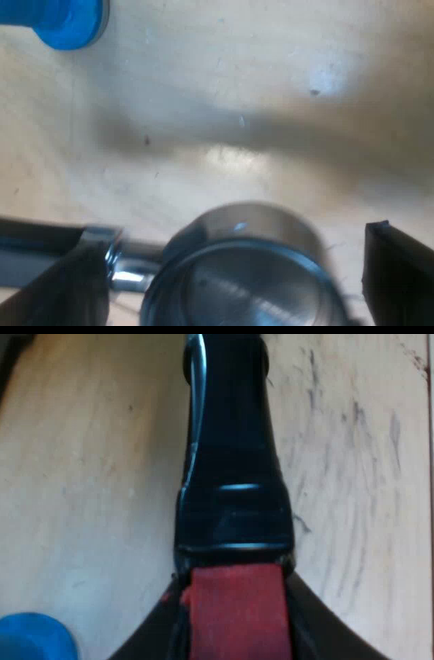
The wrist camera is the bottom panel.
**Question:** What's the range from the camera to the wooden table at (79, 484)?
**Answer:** 24 cm

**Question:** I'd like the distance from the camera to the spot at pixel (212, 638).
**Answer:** 8 cm

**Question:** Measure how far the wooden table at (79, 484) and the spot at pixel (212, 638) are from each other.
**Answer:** 17 cm

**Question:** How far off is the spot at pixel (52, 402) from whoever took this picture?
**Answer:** 26 cm

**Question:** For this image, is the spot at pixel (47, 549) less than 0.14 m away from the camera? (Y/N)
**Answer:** N

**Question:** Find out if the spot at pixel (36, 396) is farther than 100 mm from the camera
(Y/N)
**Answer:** Y

